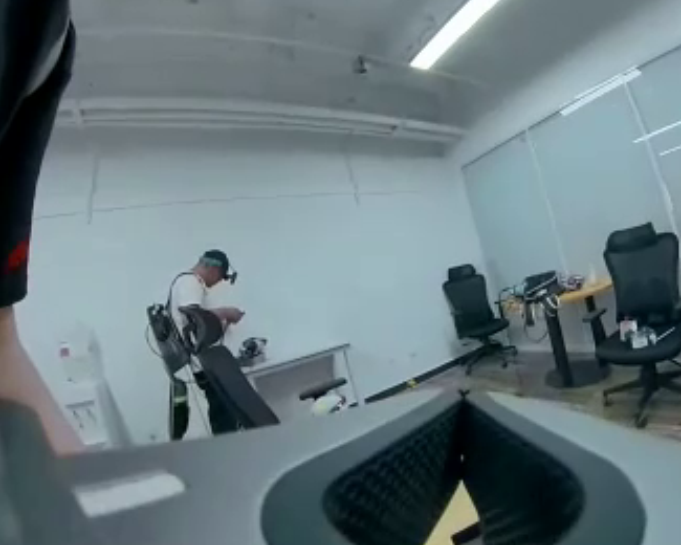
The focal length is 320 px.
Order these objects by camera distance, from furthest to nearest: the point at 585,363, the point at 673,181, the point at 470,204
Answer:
the point at 470,204 → the point at 585,363 → the point at 673,181

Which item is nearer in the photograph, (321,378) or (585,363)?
(585,363)

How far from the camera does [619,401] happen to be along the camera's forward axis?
1.335 meters

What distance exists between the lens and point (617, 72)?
150.3 centimetres

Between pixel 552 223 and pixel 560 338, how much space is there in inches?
45.53

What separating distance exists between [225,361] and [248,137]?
92.85 inches

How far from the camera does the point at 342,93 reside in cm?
319.4

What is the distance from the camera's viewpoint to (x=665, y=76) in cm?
116.1

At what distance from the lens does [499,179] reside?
2916 mm

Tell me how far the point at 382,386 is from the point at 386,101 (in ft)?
9.993

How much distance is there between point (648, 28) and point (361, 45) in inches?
109.29

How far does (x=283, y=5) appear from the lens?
7.858 ft

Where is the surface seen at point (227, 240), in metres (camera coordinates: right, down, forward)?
(-0.970, -0.260, 2.841)

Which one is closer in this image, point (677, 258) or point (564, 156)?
point (677, 258)

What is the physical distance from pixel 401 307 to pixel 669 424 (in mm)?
2485

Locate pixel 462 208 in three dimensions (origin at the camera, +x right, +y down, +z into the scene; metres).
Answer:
(1.416, -0.765, 3.545)

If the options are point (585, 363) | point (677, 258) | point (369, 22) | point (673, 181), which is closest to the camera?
point (677, 258)

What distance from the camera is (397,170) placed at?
3.399 m

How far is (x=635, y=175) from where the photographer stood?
5.161 feet

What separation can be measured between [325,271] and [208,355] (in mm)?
1918

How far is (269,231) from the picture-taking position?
2948 millimetres

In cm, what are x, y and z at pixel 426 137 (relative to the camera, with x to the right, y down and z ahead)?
(87.8, -150.3, 324.1)

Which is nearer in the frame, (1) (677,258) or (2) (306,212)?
(1) (677,258)
